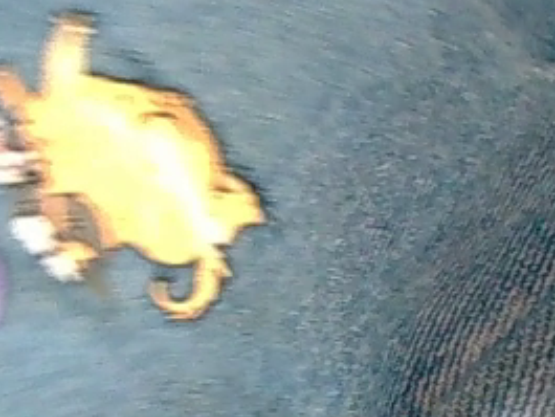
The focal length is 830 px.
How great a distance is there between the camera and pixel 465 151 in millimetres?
123

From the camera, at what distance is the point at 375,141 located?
0.427 ft

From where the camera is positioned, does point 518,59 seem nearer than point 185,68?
Yes

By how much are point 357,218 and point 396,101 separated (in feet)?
0.068

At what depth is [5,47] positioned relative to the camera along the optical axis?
0.157 meters

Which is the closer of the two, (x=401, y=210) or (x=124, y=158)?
(x=401, y=210)

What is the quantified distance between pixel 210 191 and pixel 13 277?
0.167ft

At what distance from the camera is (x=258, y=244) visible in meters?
0.145

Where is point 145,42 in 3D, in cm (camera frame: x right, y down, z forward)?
(-2.2, -2.8, 14.3)

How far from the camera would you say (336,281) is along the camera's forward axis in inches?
5.47

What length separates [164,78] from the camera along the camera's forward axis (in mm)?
143

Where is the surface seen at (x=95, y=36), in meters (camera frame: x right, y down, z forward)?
(-0.031, -0.030, 0.147)

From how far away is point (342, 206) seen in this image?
0.136 metres

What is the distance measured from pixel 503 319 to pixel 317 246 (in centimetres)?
3.7

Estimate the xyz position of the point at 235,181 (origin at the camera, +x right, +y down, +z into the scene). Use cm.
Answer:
(-0.7, -0.5, 14.3)

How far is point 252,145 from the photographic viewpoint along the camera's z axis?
140 mm

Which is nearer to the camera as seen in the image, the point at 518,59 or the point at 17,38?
the point at 518,59

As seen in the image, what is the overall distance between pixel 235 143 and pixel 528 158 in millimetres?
50

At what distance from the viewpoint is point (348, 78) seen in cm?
13.0

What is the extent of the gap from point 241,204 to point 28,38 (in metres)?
0.049
